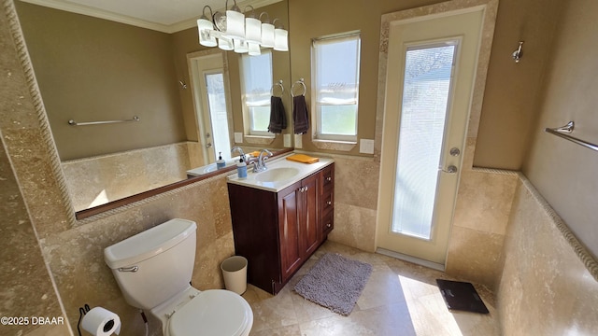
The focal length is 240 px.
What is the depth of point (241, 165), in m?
1.798
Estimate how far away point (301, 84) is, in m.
2.273
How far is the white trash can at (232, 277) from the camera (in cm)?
183.4
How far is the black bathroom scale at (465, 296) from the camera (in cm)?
180.9
